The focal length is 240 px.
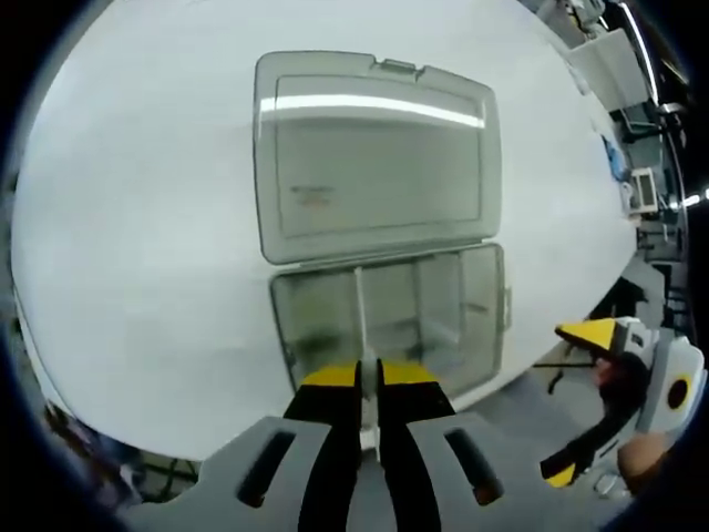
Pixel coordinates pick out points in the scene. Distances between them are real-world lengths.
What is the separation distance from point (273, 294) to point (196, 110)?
17.1cm

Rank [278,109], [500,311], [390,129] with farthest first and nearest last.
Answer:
[500,311], [390,129], [278,109]

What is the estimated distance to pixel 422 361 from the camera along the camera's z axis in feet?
0.638

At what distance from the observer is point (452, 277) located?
0.654 ft

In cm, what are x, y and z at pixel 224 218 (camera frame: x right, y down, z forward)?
(-10.1, -2.8, 14.6)

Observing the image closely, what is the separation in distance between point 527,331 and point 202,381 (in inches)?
14.46

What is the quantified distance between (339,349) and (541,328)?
0.945 feet

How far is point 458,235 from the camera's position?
6.10 inches

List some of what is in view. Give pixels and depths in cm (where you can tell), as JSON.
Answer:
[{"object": "counter", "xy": [133, 244]}, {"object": "divider", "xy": [359, 316], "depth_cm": 17.6}, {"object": "box", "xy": [389, 321], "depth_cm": 18.4}]

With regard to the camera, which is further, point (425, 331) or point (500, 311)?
point (425, 331)

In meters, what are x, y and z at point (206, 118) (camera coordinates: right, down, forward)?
(-0.130, -0.114, 0.135)

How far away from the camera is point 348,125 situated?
0.387 feet

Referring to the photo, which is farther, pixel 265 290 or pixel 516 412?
pixel 516 412

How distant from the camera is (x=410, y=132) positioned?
0.130m

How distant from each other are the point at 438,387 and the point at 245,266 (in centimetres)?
14.3

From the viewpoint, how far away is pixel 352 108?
4.51 inches

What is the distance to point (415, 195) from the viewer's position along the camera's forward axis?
5.63 inches

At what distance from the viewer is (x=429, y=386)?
0.075m
